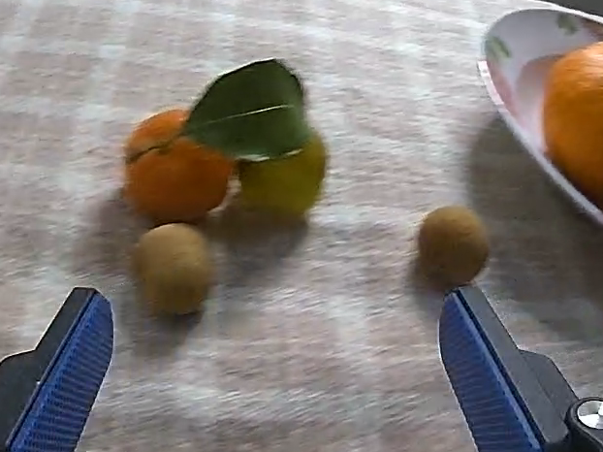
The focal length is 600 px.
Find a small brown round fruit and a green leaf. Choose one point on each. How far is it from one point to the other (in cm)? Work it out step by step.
Small brown round fruit: pixel (452, 239), depth ≈ 19.3 cm
Green leaf: pixel (247, 115), depth ≈ 18.5 cm
Difference across the image ≈ 7.9 cm
Depth difference = 19.3 - 18.5 = 0.8 cm
Total distance = sqrt(difference across the image^2 + depth difference^2) = sqrt(7.9^2 + 0.8^2) = 7.9 cm
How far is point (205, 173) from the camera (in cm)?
18.9
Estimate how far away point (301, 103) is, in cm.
20.6
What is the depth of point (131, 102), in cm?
23.9
